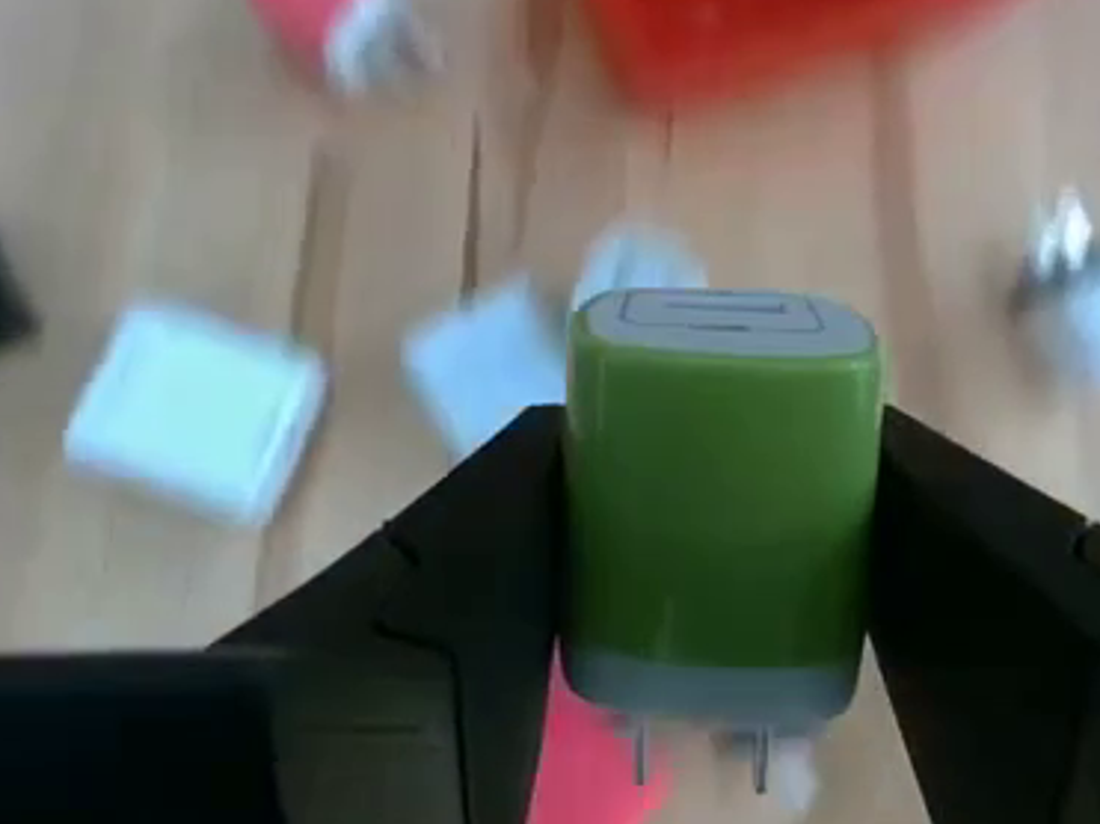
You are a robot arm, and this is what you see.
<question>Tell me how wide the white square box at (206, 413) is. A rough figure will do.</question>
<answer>49 mm.</answer>
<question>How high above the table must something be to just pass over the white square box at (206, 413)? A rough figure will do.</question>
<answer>25 mm.</answer>
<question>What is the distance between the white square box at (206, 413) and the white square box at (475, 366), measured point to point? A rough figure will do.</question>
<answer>63 mm.</answer>
